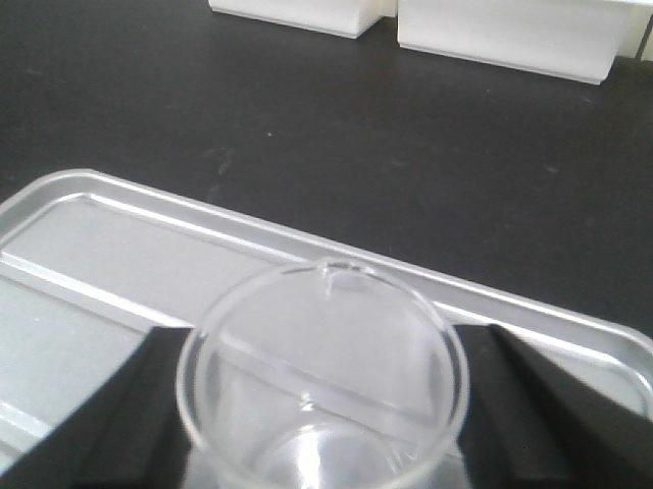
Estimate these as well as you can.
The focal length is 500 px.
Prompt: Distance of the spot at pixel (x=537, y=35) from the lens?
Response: Its depth is about 0.279 meters.

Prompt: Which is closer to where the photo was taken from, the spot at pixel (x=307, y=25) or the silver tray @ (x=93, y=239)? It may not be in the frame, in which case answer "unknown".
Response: The silver tray @ (x=93, y=239), it seems.

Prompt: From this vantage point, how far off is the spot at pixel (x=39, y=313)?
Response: Close to 0.164 meters.

